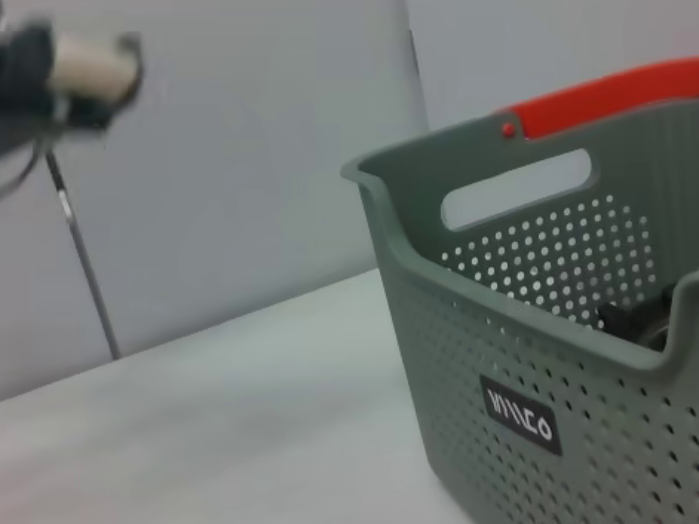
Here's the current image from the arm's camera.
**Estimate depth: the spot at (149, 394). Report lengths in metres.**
Around 0.775 m.

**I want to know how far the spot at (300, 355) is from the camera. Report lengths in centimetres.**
Around 77.9 cm.

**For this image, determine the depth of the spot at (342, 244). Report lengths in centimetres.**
Around 94.8 cm.

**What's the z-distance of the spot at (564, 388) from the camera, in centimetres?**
Around 34.9 cm.

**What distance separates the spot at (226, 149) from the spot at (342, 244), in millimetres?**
Around 163 mm.

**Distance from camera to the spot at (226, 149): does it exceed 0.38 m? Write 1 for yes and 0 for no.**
1

